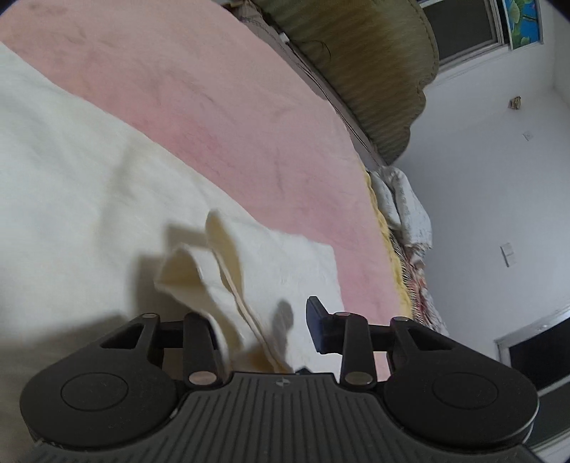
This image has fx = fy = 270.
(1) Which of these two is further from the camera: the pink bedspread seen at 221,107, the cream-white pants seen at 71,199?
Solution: the pink bedspread
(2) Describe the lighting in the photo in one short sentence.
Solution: The scene is lit by soft, fairly even indoor light.
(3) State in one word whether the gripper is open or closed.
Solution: Open
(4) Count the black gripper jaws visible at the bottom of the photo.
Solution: Two jaws
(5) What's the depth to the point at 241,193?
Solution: 22.0 centimeters
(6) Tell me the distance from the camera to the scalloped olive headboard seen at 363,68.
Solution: 130.2 centimeters
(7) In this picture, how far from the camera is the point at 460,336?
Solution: 143.7 centimeters
